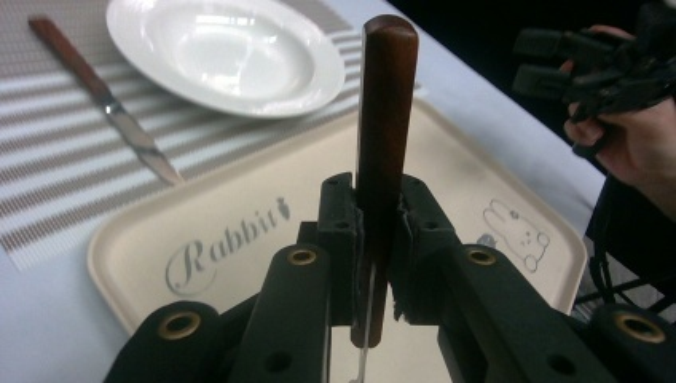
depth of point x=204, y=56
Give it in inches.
13.2 in, roughly.
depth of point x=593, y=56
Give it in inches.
13.3 in, roughly.
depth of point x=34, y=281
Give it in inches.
7.2 in, roughly.
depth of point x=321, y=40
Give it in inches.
15.2 in, roughly.
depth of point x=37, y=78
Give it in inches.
10.2 in, roughly.
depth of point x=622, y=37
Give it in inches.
13.1 in, roughly.
